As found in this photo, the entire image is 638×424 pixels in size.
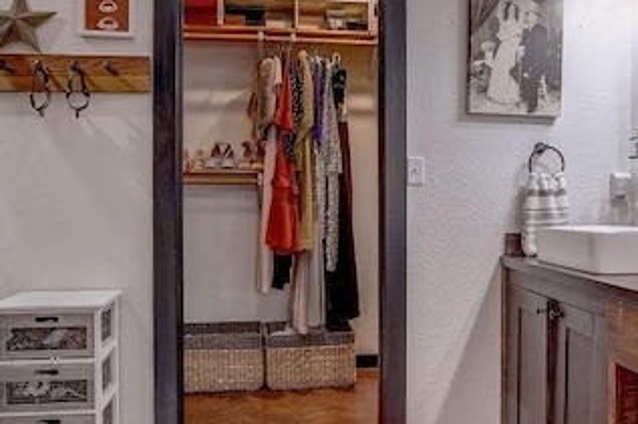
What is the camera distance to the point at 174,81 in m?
2.41

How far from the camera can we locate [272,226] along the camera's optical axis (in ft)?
11.8

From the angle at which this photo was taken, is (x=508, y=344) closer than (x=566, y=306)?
No

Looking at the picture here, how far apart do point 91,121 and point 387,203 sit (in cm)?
114

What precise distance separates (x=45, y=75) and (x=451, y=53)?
1.51 m

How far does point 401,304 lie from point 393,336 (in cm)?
13

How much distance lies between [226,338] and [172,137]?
1.52m

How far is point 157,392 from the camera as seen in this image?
244 cm

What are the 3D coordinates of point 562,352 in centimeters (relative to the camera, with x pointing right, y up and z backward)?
(78, -45, -207)

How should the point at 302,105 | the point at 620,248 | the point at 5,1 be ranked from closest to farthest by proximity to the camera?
the point at 620,248, the point at 5,1, the point at 302,105

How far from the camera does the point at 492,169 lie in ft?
8.35

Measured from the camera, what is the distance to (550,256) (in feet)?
7.30

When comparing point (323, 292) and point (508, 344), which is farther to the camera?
point (323, 292)

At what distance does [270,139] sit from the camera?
3.59m

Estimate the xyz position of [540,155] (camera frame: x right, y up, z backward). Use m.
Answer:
(0.88, 0.22, -2.56)

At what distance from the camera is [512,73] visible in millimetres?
2511

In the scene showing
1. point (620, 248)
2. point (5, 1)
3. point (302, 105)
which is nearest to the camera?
point (620, 248)

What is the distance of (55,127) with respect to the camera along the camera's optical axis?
241cm

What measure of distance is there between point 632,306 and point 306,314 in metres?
2.30

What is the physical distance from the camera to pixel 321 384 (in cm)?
359

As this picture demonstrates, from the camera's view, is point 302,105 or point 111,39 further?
point 302,105

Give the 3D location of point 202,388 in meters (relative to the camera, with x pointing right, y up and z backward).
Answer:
(-0.62, -0.95, -3.53)

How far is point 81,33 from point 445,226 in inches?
60.6
